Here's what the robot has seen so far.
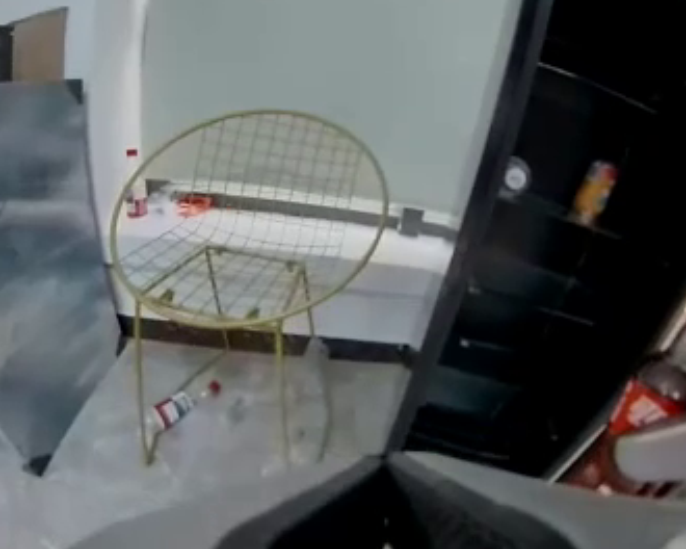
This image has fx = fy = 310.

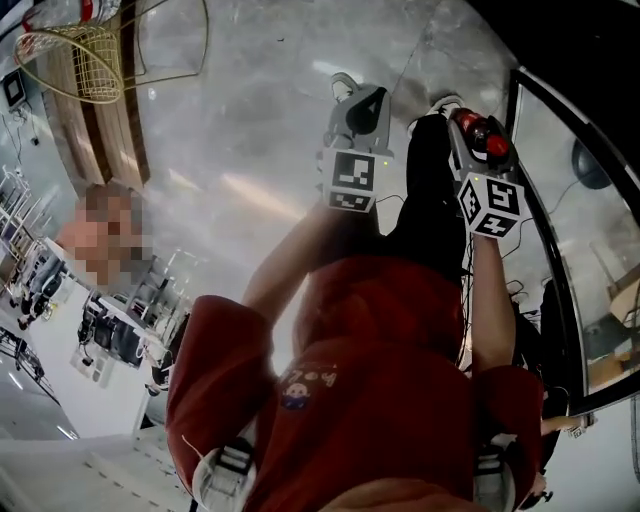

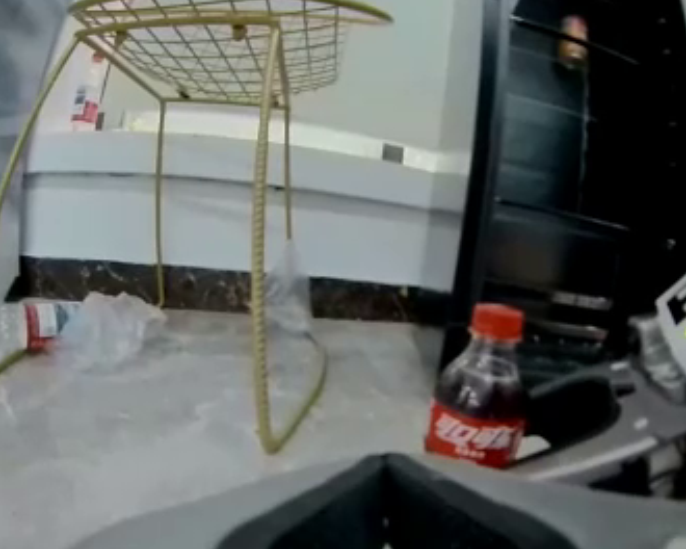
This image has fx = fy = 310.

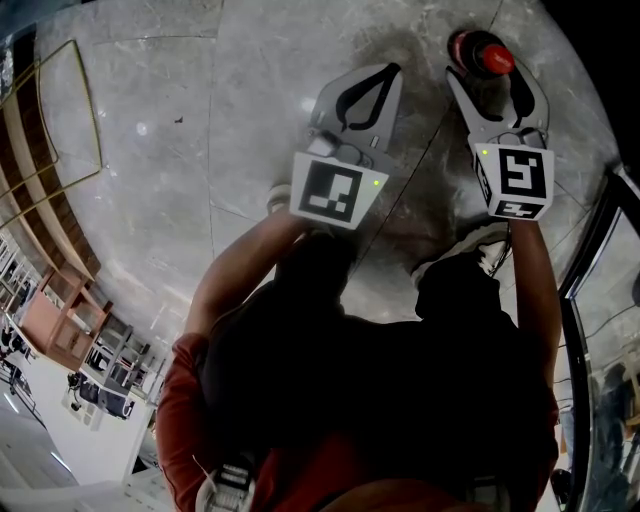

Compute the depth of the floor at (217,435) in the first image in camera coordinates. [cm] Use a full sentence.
The camera depth at the floor at (217,435) in the first image is 67.8 cm.

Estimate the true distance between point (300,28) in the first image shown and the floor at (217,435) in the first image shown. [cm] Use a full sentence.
In the real scene, point (300,28) in the first image shown and the floor at (217,435) in the first image shown are separated by 106.9 cm, point to point.

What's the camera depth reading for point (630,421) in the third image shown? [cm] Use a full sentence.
From the lens, point (630,421) in the third image shown is about 10.5 cm away.

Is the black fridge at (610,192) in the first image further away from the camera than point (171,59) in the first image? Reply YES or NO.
NO

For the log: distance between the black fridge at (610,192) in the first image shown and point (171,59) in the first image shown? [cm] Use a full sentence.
Taking depth into account, the black fridge at (610,192) in the first image shown and point (171,59) in the first image shown are 116.9 cm apart.

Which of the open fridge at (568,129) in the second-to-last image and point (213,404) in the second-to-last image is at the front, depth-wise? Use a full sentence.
Looking at the open fridge at (568,129) in the second-to-last image and point (213,404) in the second-to-last image, what sits nearer the lens is point (213,404) in the second-to-last image.

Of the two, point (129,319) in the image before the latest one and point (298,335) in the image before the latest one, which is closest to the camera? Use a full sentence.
Looking at point (129,319) in the image before the latest one and point (298,335) in the image before the latest one, the camera sits closer to point (129,319) in the image before the latest one.

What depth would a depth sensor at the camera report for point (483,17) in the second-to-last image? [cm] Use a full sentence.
Looking through the camera, point (483,17) in the second-to-last image is about 30.5 cm away.

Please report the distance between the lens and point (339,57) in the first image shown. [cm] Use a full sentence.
The z-distance from the camera to point (339,57) in the first image shown is 77.3 cm.

